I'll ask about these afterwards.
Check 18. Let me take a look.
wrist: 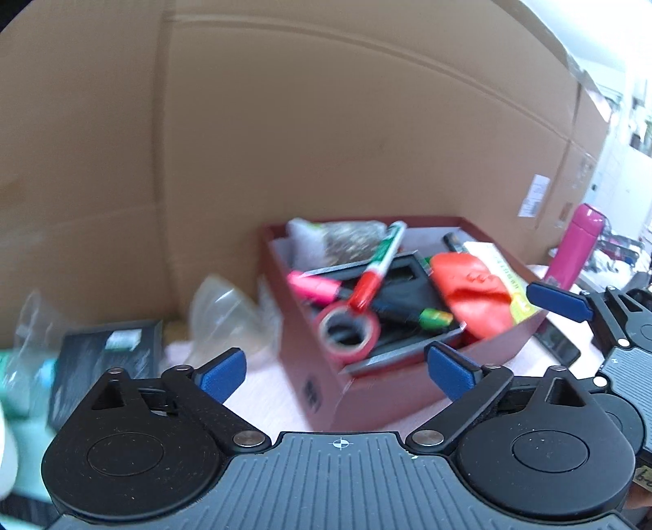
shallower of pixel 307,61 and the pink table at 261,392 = Pixel 307,61.
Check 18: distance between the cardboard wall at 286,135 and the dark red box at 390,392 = 217 millimetres.
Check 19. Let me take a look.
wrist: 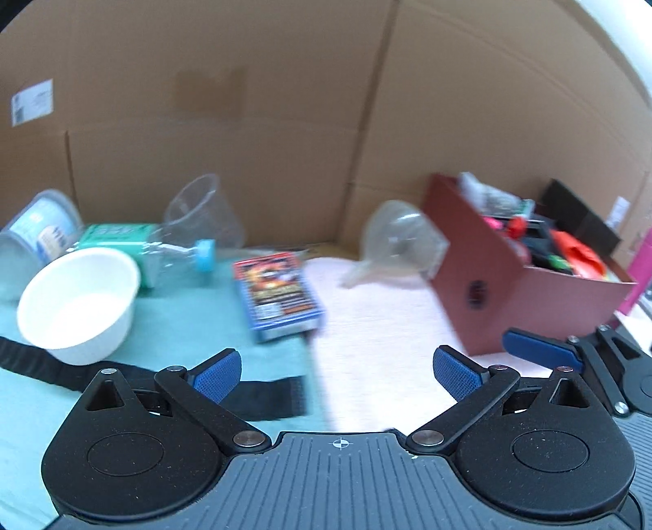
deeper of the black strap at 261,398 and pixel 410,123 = Pixel 410,123.
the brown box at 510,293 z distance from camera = 212 millimetres.
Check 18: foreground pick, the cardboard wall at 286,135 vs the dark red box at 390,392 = The dark red box.
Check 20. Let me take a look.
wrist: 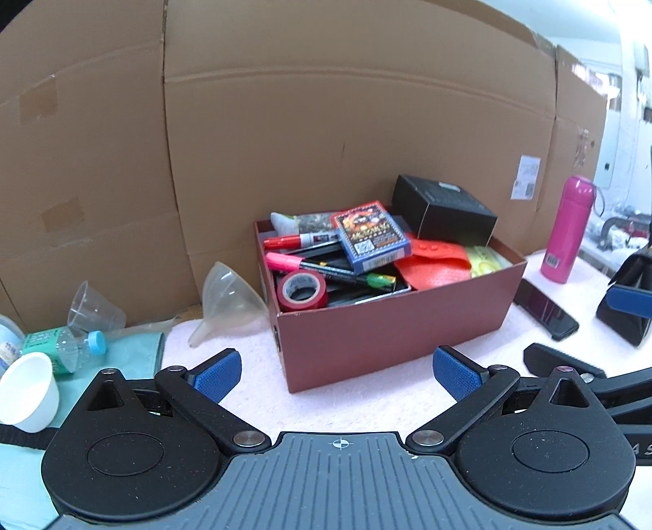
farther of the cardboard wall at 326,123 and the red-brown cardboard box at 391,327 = The cardboard wall.
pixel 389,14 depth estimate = 269 millimetres.
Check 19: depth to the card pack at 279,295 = 242 millimetres.
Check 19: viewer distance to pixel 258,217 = 320 millimetres.
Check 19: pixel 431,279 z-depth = 328 millimetres.
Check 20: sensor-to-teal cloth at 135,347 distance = 318 millimetres.
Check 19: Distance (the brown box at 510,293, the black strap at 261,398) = 198 millimetres.
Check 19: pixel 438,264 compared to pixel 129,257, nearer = Pixel 129,257.
